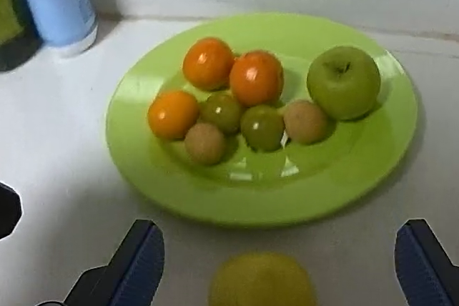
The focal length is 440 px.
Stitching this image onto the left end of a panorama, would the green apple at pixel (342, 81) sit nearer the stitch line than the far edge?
yes
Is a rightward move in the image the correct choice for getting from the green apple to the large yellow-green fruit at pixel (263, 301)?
no
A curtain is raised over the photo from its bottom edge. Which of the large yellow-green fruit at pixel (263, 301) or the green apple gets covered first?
the large yellow-green fruit
